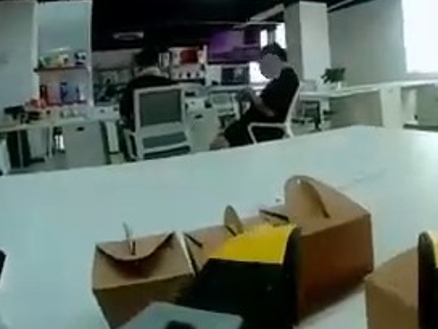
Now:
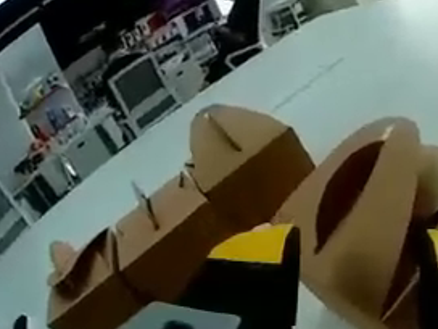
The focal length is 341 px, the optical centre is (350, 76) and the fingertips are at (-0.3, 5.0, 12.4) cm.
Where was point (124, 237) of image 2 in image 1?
[202, 248]
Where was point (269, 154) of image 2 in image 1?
[346, 229]
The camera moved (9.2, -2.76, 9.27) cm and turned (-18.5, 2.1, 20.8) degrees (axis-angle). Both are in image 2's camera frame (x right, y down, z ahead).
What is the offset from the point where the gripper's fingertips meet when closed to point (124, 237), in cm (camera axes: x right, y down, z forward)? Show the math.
Match in image 1: (202, 248)
Lens distortion: too large to triangulate
Depth by eye ≈ 21.3 cm
Right of the camera ≈ -18.7 cm
Down from the camera ≈ 13.4 cm
Offset = (right, down, depth) − fingertips = (-18.7, 13.4, 21.3) − (-0.3, 5.0, 12.4) = (-18.4, 8.4, 8.9) cm
Is that point where the fingertips would close? no
